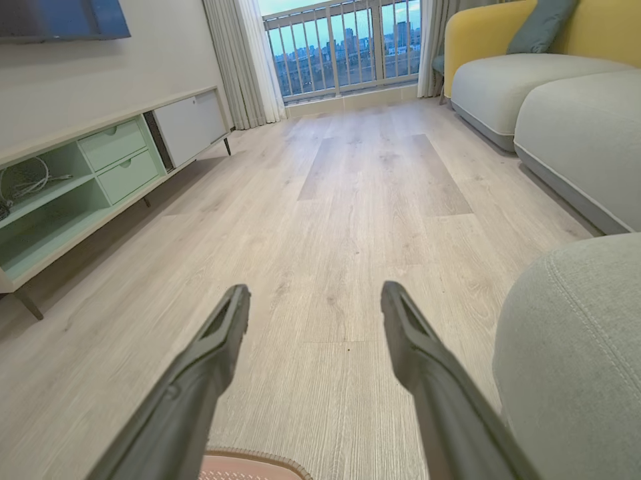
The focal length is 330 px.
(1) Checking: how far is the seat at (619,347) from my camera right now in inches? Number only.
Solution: 11.3
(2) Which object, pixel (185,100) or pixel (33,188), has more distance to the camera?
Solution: pixel (185,100)
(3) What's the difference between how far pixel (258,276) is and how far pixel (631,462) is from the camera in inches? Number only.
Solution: 34.7
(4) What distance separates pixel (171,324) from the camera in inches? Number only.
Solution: 37.9
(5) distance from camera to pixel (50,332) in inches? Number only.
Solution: 40.5
